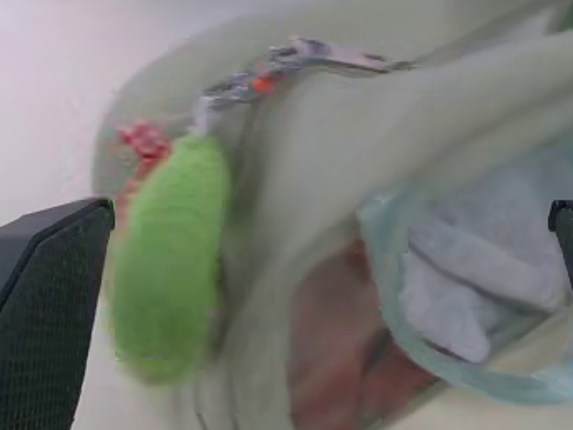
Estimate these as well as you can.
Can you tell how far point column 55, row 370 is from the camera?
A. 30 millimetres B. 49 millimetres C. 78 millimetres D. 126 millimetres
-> C
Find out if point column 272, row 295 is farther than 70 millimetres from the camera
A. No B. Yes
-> B
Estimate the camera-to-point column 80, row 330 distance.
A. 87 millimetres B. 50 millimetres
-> A
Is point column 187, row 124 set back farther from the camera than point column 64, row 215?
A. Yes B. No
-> A
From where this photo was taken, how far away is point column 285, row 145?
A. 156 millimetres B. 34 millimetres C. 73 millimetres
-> A
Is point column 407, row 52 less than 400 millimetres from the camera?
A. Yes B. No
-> A
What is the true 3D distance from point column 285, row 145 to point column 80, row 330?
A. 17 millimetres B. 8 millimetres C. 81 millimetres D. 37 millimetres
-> C
